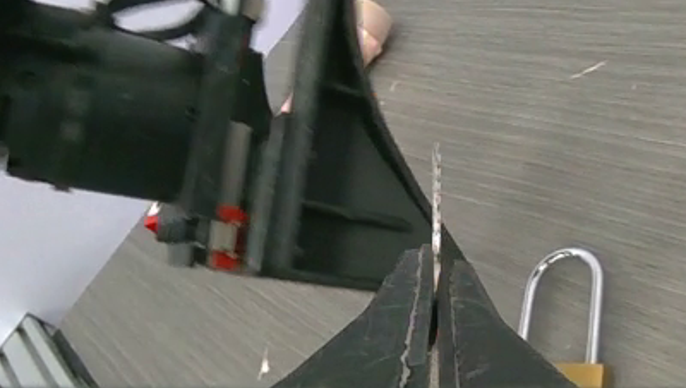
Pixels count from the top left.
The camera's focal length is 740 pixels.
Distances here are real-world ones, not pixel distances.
The Euclidean distance from the point at 583,155 to the point at 218,28 measures 25.3 cm.
The picture puts the point at 583,155 at a depth of 42.6 cm.
Seen from the camera, the point at 359,191 lies at a depth of 24.6 cm.
